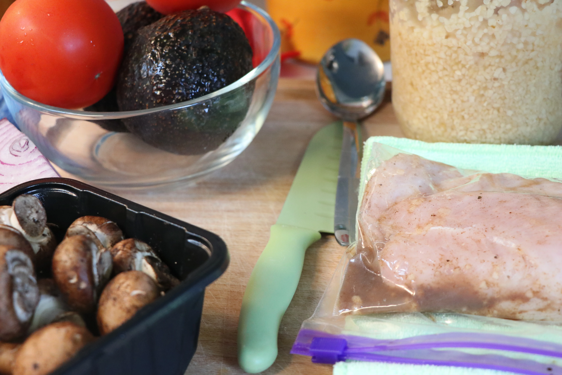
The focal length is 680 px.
[request] How wide should I open the fingers to get around the dark green avocado @ (x=185, y=78) in m? Format: JSON
[reply] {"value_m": 0.079}
[request] distance camera the dark green avocado @ (x=185, y=78)
[m] Format: JSON
[reply] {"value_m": 0.395}
